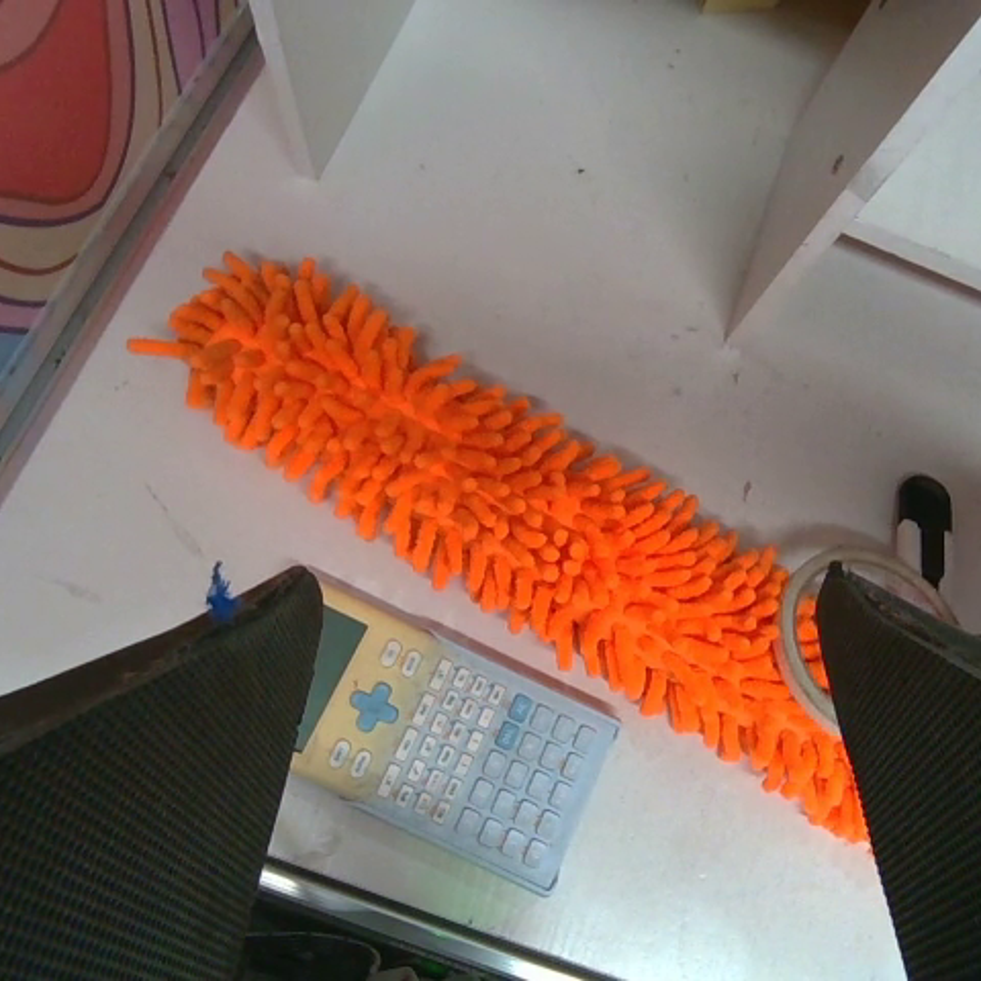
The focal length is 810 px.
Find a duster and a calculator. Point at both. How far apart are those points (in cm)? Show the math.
Duster: pixel (495, 491), depth ≈ 36.0 cm
Calculator: pixel (454, 726), depth ≈ 34.9 cm
Gap in the image plane ≈ 10.4 cm
Depth gap = 36.0 − 34.9 = 1.1 cm
Distance = √(gap in the image plane² + depth gap²) = √(10.4² + 1.1²) = 10.5 cm
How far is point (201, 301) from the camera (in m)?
0.373
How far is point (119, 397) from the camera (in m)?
0.379
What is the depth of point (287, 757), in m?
0.131
